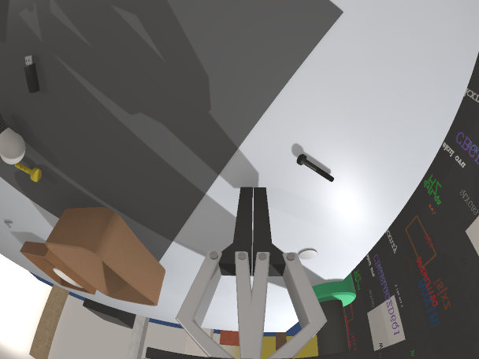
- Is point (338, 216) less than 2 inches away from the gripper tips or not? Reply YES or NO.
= NO
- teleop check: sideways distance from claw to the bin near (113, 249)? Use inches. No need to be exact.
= 5 to the left
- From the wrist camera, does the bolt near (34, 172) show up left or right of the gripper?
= left
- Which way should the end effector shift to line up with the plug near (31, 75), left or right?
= left
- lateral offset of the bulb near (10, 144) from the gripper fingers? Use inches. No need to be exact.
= 9 to the left
